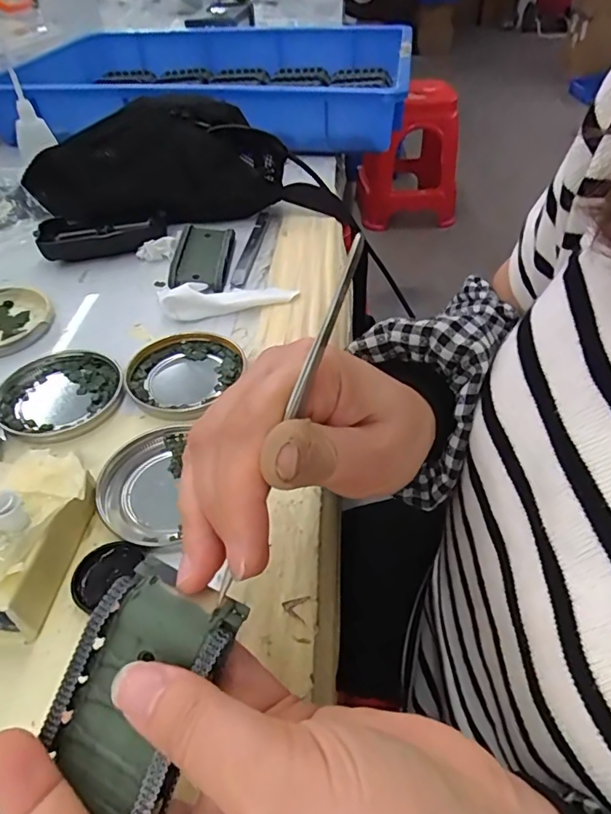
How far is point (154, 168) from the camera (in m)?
0.46
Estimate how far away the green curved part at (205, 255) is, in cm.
44.2
